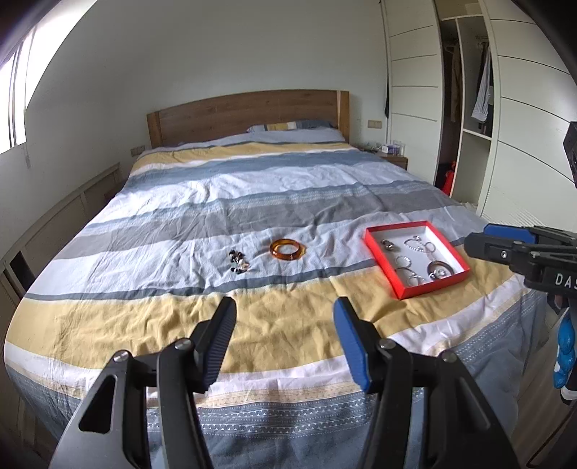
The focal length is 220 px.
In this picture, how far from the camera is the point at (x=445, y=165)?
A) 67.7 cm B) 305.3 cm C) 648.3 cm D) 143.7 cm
D)
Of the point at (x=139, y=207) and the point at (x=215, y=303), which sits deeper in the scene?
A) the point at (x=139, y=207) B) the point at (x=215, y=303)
A)
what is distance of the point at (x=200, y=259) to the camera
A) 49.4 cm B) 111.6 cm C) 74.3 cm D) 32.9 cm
A)
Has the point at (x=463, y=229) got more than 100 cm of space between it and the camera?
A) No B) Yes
A)
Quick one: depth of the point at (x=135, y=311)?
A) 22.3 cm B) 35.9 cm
B)
